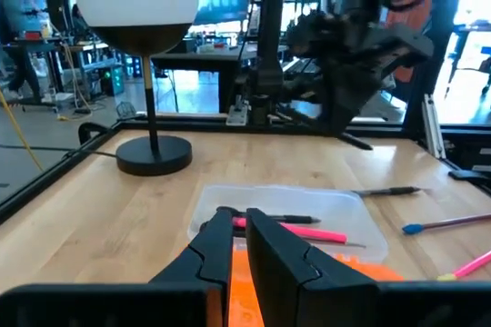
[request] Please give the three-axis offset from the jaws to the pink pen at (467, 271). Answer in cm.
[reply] Right: 27.3 cm, down: 16.1 cm, forward: 16.5 cm.
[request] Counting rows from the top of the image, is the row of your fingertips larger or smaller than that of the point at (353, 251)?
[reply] Smaller.
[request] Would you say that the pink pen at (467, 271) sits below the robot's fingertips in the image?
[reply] Yes.
